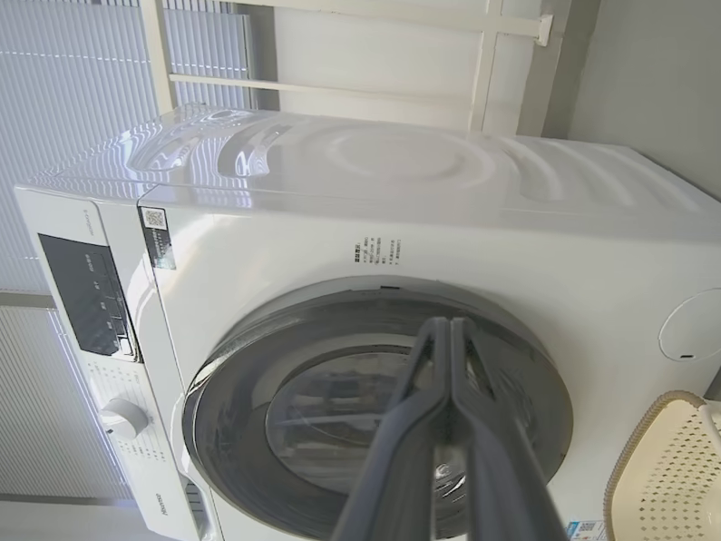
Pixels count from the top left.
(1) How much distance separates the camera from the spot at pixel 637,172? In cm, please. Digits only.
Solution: 55.8
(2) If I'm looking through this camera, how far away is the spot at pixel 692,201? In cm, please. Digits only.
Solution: 47.5
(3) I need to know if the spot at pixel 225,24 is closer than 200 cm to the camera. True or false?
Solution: true
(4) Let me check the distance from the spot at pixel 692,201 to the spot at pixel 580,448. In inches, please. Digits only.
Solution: 14.0
